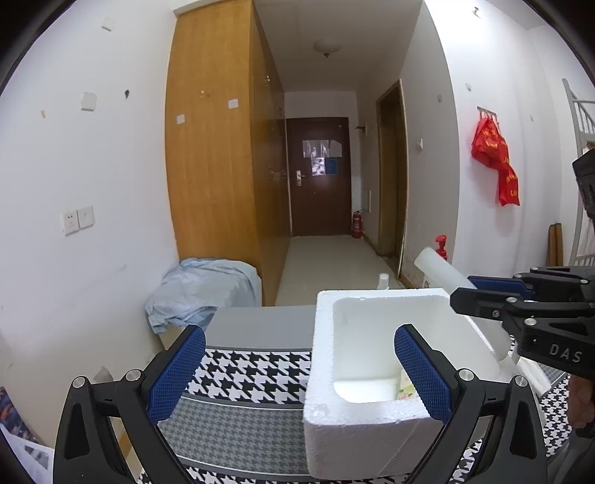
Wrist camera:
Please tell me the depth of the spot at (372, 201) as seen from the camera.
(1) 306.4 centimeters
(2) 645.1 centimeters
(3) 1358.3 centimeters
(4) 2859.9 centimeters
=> (1) 306.4 centimeters
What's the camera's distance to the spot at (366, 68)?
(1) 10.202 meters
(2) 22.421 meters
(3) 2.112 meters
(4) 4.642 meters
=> (3) 2.112 meters
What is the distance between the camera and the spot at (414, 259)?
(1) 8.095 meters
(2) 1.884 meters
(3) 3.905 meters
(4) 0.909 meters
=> (2) 1.884 meters
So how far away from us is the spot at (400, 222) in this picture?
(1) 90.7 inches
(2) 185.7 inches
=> (1) 90.7 inches
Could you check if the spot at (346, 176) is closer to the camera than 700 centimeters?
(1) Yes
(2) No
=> (1) Yes
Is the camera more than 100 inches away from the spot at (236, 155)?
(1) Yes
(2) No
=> (2) No
